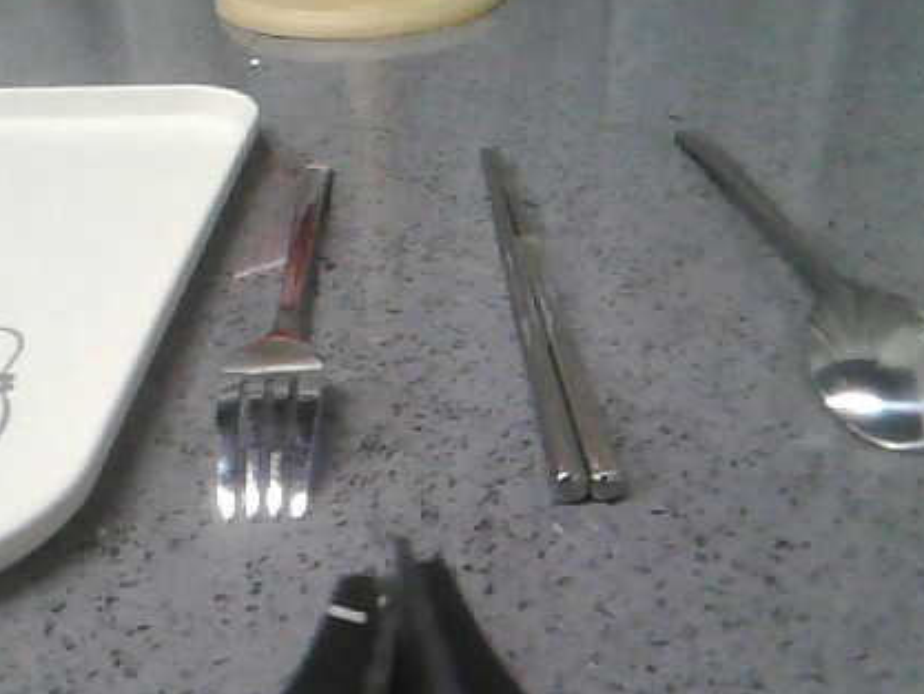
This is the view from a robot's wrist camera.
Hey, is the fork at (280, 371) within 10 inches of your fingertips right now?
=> yep
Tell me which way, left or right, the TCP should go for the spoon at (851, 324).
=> My answer: right.
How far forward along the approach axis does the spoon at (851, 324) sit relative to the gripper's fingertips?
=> About 15.8 centimetres along the axis.
